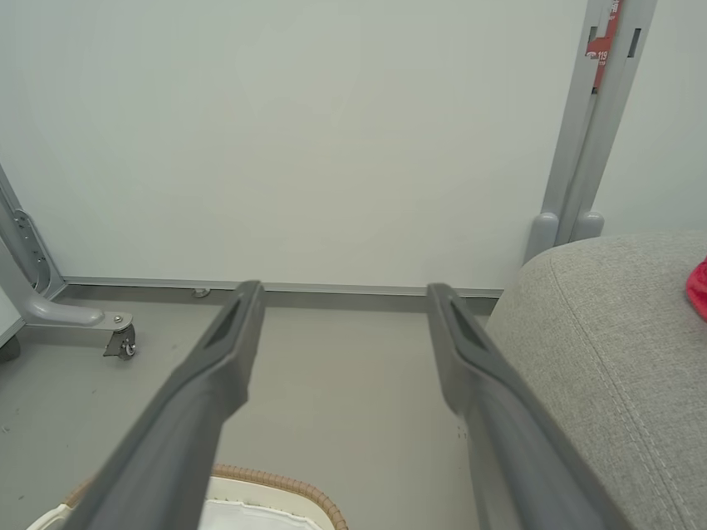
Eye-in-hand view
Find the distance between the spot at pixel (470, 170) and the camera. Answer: Its depth is about 63.4 centimeters.
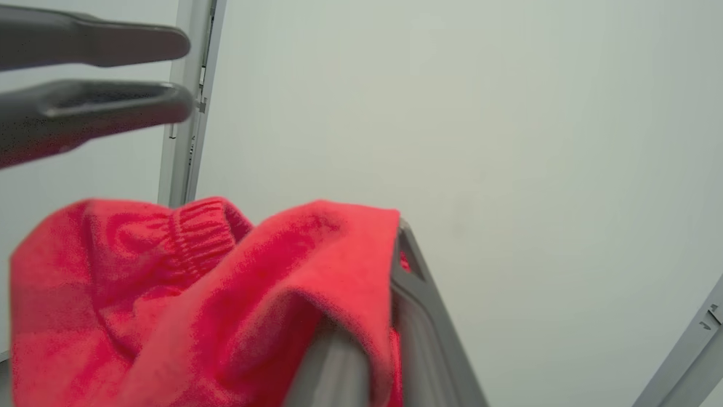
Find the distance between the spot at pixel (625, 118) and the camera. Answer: Its depth is about 47.8 centimeters.
